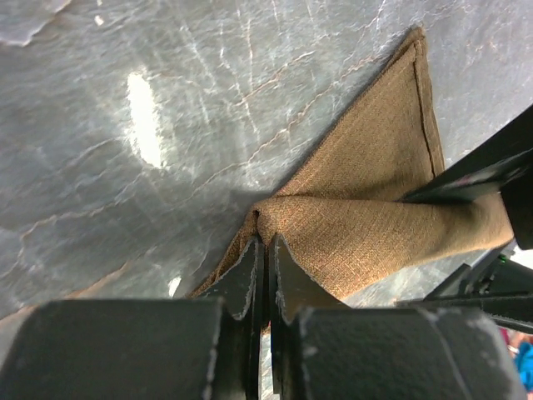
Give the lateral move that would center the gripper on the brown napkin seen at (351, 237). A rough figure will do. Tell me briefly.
Best guess: 4cm right.
